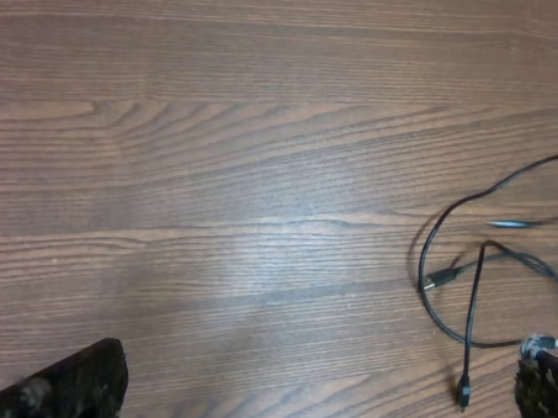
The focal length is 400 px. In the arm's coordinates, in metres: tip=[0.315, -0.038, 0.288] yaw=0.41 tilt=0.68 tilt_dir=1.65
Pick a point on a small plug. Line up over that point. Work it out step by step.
Small plug: pixel (465, 389)
Spot straight below the gripper: (246, 312)
Gap right in the image ≈ 0.227 m
Gap up in the image ≈ -0.080 m
Image right, in the arm's axes = (cos(yaw), sin(yaw)) = (cos(0.41), sin(0.41)) = (0.917, 0.399)
Image up, in the arm's axes = (-sin(yaw), cos(yaw)) = (-0.399, 0.917)
Move = gap right × image right + gap up × image up = 0.227 × (0.917, 0.399) + (-0.080) × (-0.399, 0.917) = (0.240, 0.017) m
Goal = tip + move = (0.315, -0.038) + (0.240, 0.017) = (0.555, -0.021) m
Distance to move = √(0.240² + 0.017²) = 0.241 m
Already lined up (within 0.02 m)? 0.241 ≥ 0.02, so no
